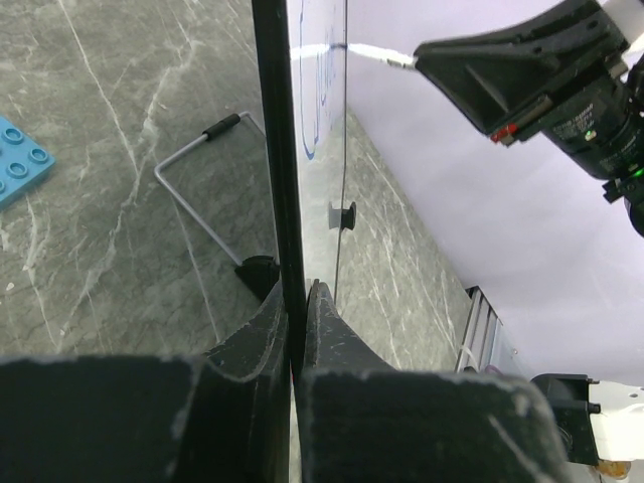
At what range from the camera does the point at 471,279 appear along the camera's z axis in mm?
703

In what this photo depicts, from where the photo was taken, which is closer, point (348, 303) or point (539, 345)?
point (348, 303)

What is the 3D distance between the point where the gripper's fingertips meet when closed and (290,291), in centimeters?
4.5

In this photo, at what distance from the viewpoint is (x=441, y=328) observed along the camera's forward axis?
0.55 m

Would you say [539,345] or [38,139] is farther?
[539,345]

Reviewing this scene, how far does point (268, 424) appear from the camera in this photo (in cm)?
5.6

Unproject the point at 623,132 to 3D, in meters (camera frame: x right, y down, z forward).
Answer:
(0.233, -0.086, 0.300)

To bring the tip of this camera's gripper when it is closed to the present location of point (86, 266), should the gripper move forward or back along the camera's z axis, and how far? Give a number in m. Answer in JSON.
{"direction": "forward", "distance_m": 0.098}

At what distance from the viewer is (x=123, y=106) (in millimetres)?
313

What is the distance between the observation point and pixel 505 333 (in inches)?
27.96

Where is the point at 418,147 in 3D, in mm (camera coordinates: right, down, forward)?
(156, -155, 629)

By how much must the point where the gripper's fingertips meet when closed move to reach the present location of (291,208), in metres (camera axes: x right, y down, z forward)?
(-0.001, -0.025, -0.062)

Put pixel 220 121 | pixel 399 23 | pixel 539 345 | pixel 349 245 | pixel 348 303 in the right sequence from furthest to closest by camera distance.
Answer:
pixel 539 345 → pixel 399 23 → pixel 349 245 → pixel 348 303 → pixel 220 121

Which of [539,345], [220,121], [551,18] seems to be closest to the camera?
[551,18]

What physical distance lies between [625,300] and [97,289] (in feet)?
2.34

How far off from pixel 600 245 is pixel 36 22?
714 millimetres

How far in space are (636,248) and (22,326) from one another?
0.71 meters

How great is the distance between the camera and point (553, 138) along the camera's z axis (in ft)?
1.04

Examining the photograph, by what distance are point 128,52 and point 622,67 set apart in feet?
1.25

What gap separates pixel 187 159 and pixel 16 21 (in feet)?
0.48

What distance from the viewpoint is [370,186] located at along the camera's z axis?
0.56 meters

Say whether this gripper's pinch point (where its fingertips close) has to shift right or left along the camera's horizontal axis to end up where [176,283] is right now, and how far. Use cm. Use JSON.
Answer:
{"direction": "left", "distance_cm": 10.0}

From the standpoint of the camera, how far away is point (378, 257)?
50.5 centimetres

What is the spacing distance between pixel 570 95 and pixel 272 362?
0.971ft

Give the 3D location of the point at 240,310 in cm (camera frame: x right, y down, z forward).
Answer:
(-6.5, 5.4, 32.0)

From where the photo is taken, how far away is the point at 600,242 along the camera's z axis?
583mm

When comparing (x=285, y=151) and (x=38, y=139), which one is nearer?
(x=285, y=151)
